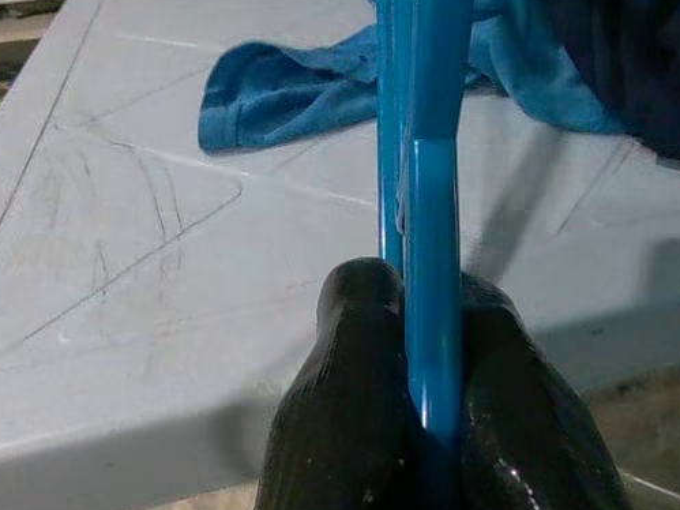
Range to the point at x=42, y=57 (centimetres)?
36.2

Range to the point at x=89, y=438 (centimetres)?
14.2

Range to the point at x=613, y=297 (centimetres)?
15.9

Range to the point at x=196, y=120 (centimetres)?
27.2

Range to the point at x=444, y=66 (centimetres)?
6.4

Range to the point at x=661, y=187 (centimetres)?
19.8

